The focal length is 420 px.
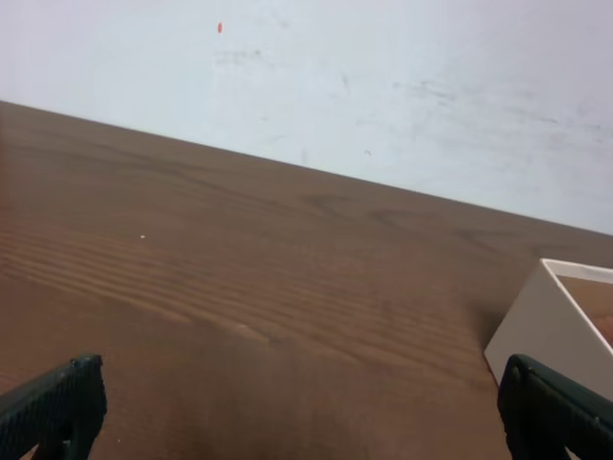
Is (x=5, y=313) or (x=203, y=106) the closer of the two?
(x=5, y=313)

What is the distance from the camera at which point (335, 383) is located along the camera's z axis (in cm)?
30.2

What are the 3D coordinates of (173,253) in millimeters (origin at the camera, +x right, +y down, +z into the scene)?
(-127, 23, 392)

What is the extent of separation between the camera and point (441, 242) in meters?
0.508

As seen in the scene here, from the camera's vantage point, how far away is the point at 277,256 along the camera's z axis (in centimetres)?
42.2

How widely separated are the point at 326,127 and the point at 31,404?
0.542 meters

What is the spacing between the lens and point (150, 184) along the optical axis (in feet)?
1.627

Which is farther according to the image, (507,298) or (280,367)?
(507,298)

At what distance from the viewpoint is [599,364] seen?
0.237 metres

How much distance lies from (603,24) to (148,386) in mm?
599

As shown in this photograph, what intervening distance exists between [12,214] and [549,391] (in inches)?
18.24

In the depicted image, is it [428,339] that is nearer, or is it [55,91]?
[428,339]

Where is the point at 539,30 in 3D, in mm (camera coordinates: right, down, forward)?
(274, -235, 490)

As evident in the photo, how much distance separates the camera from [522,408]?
3.51 inches

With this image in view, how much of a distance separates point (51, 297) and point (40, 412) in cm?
28.9

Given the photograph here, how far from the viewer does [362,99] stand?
0.554 metres

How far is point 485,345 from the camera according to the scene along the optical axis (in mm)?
368

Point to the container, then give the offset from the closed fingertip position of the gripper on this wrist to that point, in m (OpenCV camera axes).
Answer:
(549, 337), offset (0.166, 0.038, 0.184)
